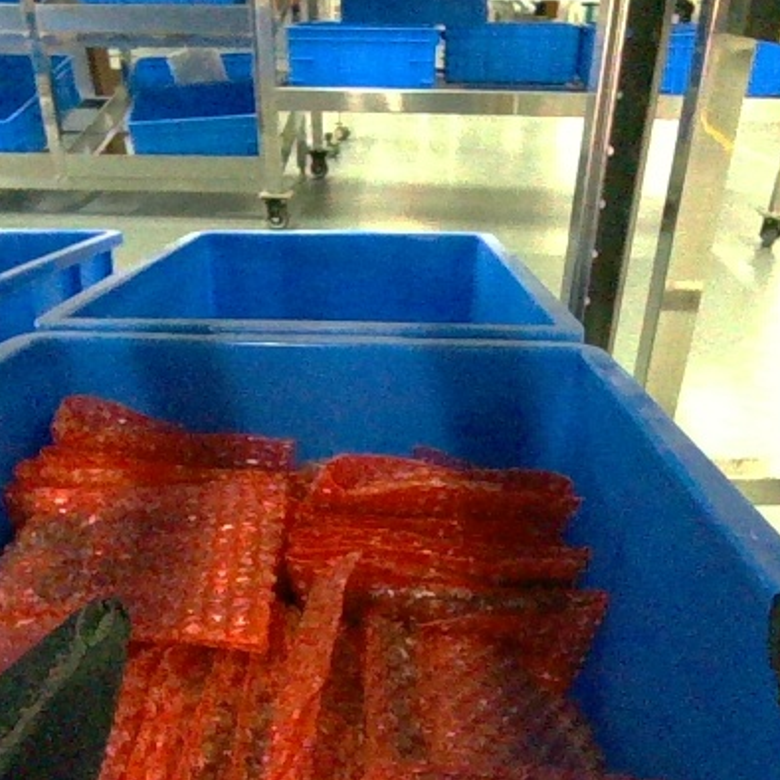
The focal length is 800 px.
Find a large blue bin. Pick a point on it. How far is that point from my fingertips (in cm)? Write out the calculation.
Where the fingertips would meet: pixel (442, 632), depth ≈ 10.1 cm
Large blue bin: pixel (286, 284), depth ≈ 93.3 cm
Ahead = object depth - fingertip depth = 93.3 - 10.1 = 83.2 cm
Right of the fingertips ≈ -10.9 cm
Down from the fingertips ≈ -22.1 cm
Total distance = √(ahead² + right² + down²) = √(83.2² + (-10.9)² + (-22.1)²) = 86.8 cm
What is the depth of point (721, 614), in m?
0.25
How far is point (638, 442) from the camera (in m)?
0.35
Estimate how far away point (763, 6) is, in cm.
59.8
